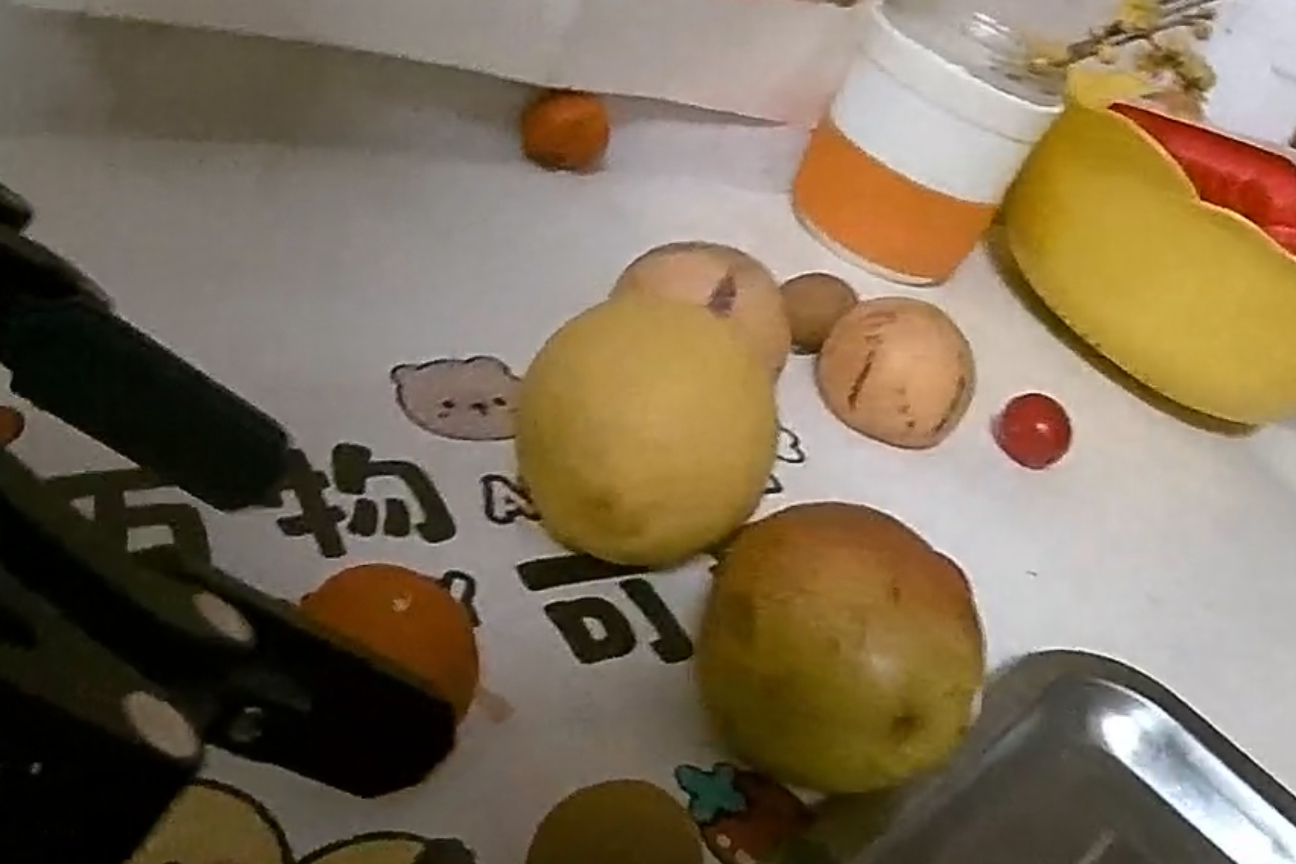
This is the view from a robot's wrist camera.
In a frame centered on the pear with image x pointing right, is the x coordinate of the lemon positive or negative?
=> negative
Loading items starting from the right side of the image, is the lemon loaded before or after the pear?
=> after
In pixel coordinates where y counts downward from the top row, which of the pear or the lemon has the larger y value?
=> the pear
